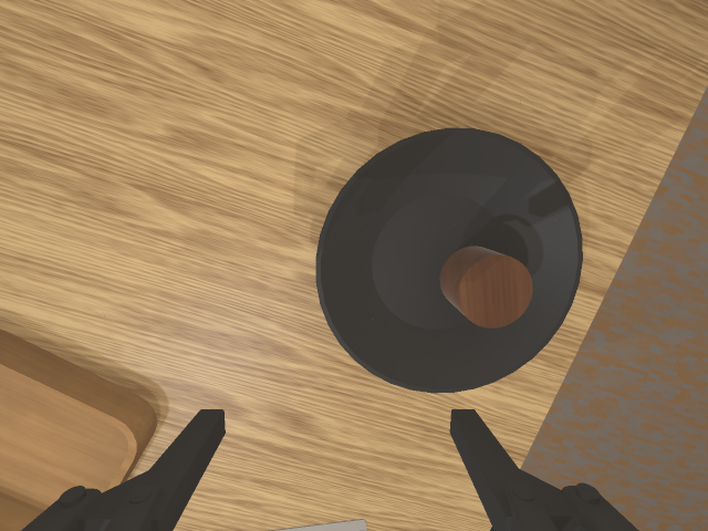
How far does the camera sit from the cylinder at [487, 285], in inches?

Roughly 7.3 in.

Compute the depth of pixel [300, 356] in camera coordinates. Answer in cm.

About 23.0 cm.

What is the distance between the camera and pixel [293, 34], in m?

It's roughly 0.191 m from the lens.

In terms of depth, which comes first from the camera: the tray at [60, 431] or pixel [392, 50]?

Going with pixel [392, 50].

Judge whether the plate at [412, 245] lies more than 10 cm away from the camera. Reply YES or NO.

YES

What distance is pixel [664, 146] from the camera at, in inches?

That's 8.4 in.

